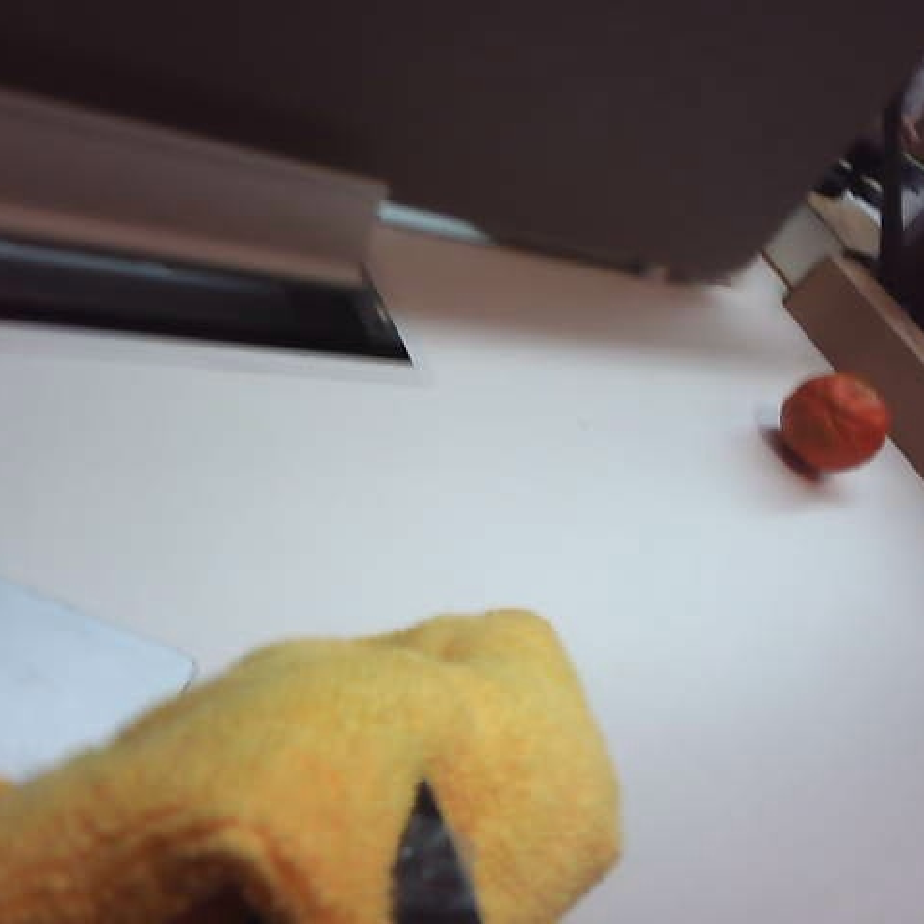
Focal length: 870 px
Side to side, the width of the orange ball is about 75 millimeters.
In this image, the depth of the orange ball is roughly 678 millimeters.
